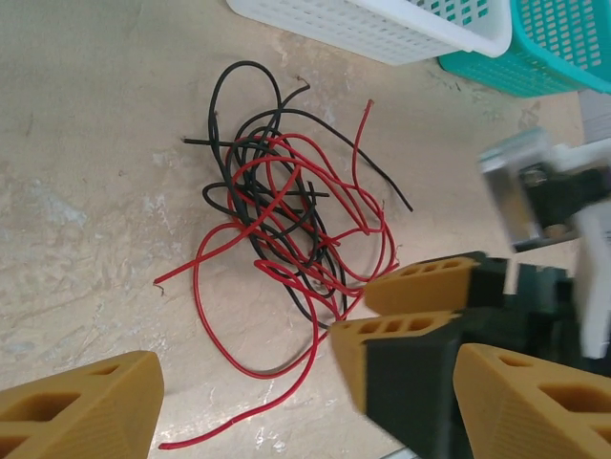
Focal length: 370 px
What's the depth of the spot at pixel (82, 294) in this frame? The distance from the camera to the spot at pixel (82, 294) is 8.6 inches.
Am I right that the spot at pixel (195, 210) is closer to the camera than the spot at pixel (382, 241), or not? Yep.
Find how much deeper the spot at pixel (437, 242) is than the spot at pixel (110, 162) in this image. Measured from the camera, the spot at pixel (437, 242) sits behind the spot at pixel (110, 162) by 6.4 inches.
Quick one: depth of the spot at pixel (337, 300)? From where the picture was taken, the spot at pixel (337, 300) is about 12.5 inches away.
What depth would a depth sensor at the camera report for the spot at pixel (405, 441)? The spot at pixel (405, 441) is at a depth of 5.9 inches.
